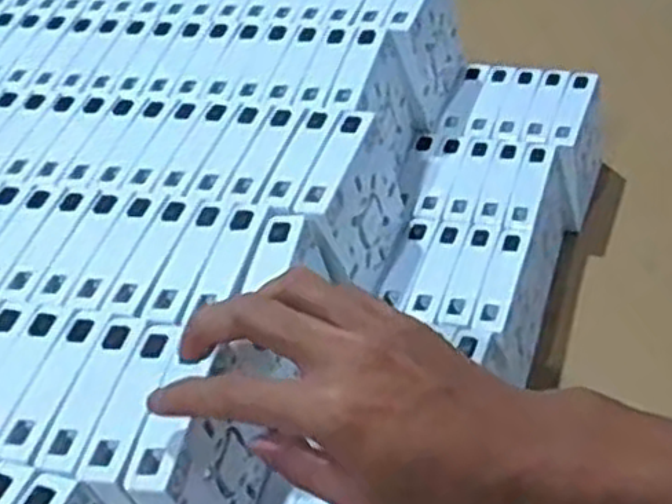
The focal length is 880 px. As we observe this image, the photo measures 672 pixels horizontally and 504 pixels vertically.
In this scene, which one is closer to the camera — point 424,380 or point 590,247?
point 424,380

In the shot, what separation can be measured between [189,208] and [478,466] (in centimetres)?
24.4

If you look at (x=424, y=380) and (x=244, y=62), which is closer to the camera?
(x=424, y=380)

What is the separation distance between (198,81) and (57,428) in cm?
26.2

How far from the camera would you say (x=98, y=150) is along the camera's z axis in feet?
1.848

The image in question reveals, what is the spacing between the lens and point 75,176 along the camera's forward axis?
54.9 cm

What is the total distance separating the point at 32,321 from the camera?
0.465m

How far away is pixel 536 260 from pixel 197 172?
0.727 ft

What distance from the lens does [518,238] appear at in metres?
0.550

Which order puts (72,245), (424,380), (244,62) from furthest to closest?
(244,62) → (72,245) → (424,380)

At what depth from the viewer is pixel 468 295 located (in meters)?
0.528

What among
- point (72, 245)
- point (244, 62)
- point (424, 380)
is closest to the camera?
point (424, 380)

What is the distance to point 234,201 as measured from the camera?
1.641ft

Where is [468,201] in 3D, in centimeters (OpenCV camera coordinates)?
(9.1, -3.3, 58.5)

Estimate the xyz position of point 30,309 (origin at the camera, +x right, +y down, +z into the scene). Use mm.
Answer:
(-150, 30, 475)

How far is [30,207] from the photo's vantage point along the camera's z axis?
1.755ft

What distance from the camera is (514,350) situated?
0.535 m

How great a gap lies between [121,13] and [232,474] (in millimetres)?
373

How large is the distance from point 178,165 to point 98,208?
0.050 metres

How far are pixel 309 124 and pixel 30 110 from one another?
0.191 metres

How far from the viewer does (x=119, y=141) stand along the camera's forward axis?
1.856ft

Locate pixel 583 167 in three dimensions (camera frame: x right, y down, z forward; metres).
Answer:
(0.187, -0.063, 0.644)

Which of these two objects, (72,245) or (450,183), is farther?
(450,183)
